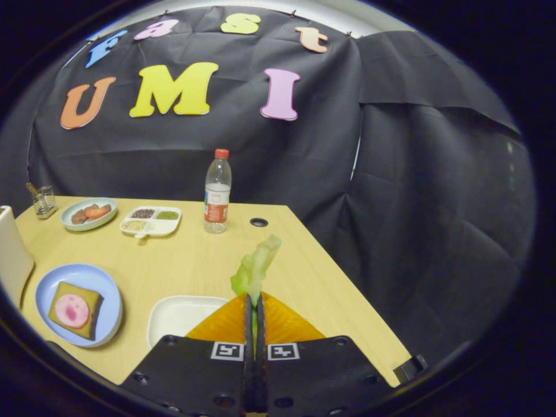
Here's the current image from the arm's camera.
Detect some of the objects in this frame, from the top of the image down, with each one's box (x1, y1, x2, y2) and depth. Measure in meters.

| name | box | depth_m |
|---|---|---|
| plastic bottle | [204, 149, 232, 233] | 0.436 |
| white divided dish | [119, 206, 182, 239] | 0.436 |
| white divided dish | [147, 295, 228, 349] | 0.220 |

